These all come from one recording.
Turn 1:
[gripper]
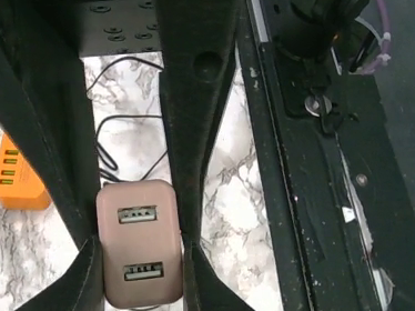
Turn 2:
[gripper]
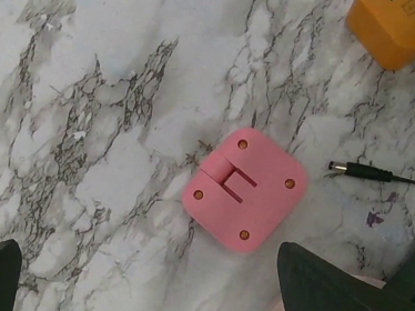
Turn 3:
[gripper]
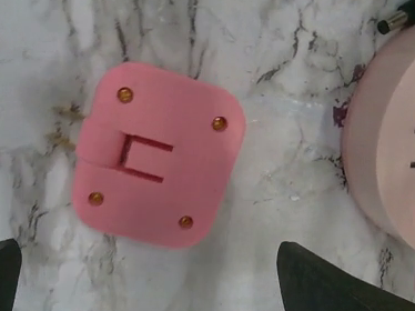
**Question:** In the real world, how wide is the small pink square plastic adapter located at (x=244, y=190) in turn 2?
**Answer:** 6.6 cm

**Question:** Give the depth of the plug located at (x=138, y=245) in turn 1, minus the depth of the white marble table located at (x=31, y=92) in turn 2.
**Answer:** -17.7 cm

